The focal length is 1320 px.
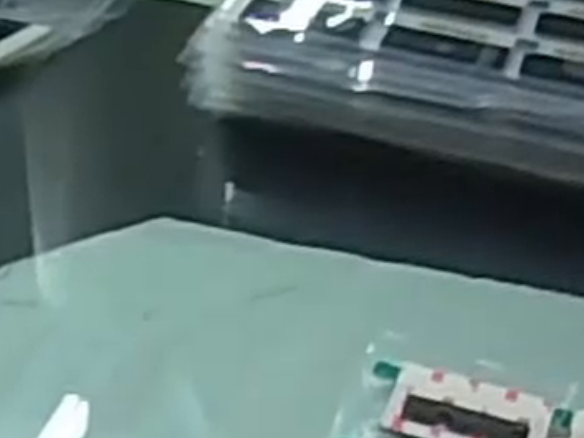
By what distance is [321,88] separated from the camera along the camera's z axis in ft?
1.897

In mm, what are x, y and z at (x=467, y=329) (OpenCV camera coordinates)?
(67, 42, 498)

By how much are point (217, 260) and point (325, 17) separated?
0.134 metres

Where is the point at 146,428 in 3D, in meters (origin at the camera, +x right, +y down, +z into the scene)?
(-0.048, 0.069, 0.435)

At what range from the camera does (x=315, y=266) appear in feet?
1.692

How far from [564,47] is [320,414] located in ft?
0.736

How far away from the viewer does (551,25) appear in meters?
0.607

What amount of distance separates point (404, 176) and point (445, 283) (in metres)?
0.076

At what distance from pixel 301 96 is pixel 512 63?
0.092 metres

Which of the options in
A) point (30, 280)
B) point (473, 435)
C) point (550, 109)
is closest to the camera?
point (473, 435)

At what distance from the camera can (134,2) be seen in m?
0.685

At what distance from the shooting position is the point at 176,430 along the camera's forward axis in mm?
437

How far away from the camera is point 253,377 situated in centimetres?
46.3

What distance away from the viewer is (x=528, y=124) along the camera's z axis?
0.559 metres

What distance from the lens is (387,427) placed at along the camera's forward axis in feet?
1.430

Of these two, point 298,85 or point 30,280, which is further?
point 298,85

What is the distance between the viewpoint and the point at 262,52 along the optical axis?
58.5 cm

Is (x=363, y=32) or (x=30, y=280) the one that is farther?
(x=363, y=32)

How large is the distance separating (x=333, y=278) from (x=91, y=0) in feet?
0.818

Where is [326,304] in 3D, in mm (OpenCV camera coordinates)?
(13, 33, 501)

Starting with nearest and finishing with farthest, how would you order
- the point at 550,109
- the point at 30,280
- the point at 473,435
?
the point at 473,435 → the point at 30,280 → the point at 550,109

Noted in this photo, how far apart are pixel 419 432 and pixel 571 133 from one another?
0.180 meters

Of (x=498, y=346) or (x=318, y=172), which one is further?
(x=318, y=172)
